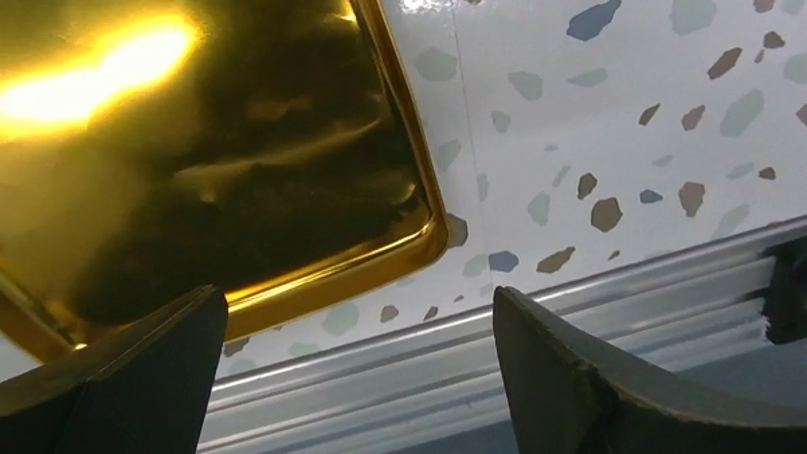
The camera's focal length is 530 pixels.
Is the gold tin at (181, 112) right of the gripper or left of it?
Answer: left
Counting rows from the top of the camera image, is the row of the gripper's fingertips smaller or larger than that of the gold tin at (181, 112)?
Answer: larger
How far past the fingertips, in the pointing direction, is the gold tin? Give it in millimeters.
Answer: 62
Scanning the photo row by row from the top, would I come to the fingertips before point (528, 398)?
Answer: yes
